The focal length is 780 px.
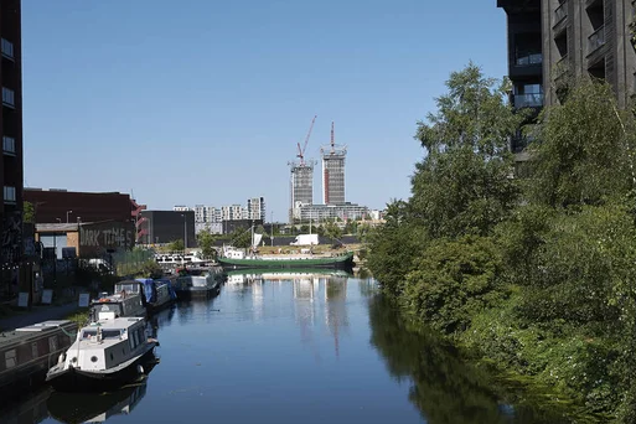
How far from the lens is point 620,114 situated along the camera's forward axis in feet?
98.1

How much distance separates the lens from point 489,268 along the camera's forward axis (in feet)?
149

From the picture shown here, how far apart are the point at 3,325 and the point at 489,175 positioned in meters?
30.6

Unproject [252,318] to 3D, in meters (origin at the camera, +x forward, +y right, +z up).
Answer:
(66.64, -5.62, -9.06)

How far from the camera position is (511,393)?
3131 cm

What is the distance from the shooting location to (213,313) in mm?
71547

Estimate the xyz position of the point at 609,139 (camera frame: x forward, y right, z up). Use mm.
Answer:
(29384, 10979, 2731)

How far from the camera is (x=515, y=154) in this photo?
179ft

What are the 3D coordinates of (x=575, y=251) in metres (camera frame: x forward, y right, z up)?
(22.99, 7.62, -1.15)

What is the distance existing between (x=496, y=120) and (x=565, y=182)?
22.3m

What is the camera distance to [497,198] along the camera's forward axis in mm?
50207

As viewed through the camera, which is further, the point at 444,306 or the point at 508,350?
the point at 444,306

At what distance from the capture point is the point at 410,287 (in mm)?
52547

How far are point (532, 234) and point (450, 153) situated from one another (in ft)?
69.4

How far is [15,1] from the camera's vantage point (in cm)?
6270

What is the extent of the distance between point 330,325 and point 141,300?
16.4 m

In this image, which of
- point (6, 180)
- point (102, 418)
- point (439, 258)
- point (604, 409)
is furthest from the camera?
point (6, 180)

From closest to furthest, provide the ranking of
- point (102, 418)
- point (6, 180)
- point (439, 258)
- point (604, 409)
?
point (604, 409) < point (102, 418) < point (439, 258) < point (6, 180)

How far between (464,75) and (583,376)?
3065cm

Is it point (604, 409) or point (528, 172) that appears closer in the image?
point (604, 409)

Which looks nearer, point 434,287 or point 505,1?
point 434,287

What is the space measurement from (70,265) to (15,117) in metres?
19.4

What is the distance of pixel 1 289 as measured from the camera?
56.1 metres
